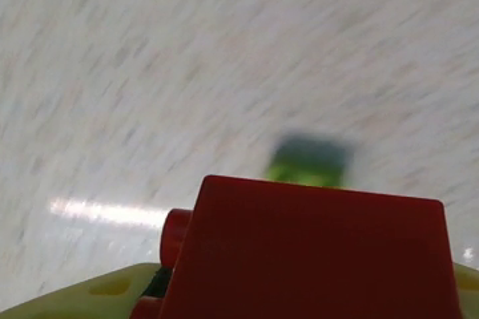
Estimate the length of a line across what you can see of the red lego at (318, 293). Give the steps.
Physical size ≈ 4.4 cm
Endpoints: (148, 293), (455, 293)
Apparent size = 455 − 148 = 307 px
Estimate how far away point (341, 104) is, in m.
0.207
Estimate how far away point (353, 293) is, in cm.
6.5
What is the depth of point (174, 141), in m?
0.219
